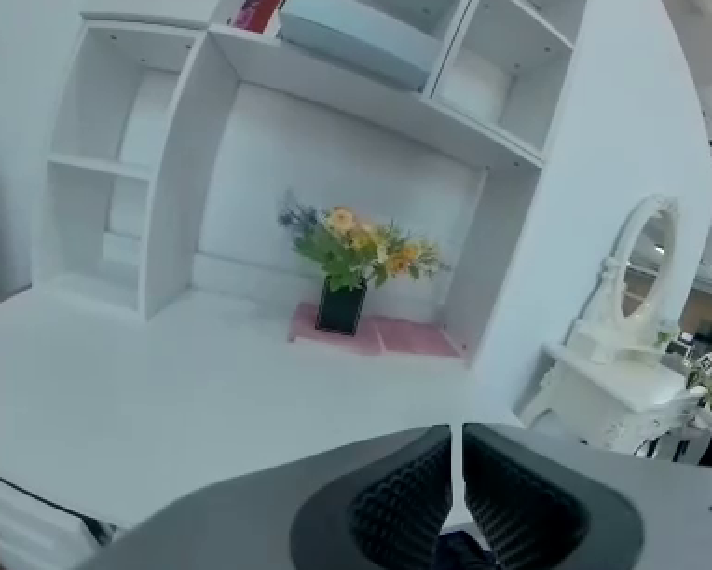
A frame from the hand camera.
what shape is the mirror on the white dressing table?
it's oval

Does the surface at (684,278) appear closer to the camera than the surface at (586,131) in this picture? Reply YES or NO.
NO.

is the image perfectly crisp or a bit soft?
soft

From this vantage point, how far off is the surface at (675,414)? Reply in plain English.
The surface at (675,414) appears at a camera distance of 63 cm.

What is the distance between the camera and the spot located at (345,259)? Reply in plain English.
The camera is separated from the spot located at (345,259) by 51 cm.

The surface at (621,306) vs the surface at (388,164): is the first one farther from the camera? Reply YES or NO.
YES.

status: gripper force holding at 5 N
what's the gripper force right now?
it's 5 N

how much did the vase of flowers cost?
can't tell from the photo

